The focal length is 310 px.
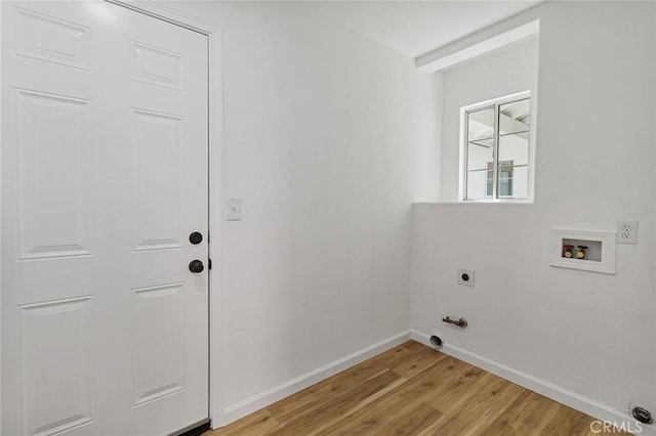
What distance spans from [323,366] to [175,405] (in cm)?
95

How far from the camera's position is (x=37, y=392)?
123 centimetres

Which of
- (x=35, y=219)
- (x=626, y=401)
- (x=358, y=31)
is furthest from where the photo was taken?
(x=358, y=31)

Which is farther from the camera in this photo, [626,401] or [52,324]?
[626,401]

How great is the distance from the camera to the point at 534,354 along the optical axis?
2033mm

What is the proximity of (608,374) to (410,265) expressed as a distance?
1.41 m

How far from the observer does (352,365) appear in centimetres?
231

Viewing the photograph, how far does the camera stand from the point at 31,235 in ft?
3.97

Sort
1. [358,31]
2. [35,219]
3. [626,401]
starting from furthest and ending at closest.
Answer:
[358,31] > [626,401] > [35,219]

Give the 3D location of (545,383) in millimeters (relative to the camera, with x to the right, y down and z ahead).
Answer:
(1405, 1068, 1971)

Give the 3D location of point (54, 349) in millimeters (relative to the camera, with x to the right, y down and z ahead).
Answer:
(-1129, 544, 1263)

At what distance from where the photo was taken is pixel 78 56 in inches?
50.1

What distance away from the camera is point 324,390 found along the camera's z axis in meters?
2.03

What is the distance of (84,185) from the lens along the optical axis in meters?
1.30

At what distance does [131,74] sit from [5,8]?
16.4 inches

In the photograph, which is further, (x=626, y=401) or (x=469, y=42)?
(x=469, y=42)

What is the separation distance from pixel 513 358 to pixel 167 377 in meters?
2.19

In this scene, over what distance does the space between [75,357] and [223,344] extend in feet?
2.11

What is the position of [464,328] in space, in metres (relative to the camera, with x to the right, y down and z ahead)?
(1.08, 0.87, 2.41)

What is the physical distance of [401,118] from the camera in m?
2.64

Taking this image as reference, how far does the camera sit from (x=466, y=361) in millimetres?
2367

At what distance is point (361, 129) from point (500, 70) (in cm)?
139
